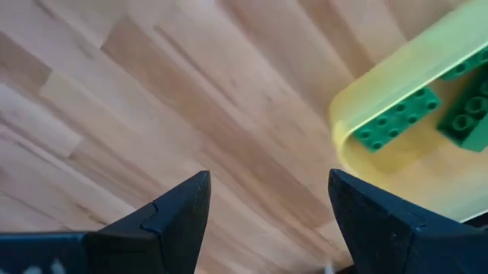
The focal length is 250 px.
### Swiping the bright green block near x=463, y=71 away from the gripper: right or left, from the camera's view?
Right.

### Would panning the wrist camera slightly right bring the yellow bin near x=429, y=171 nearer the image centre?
Yes.

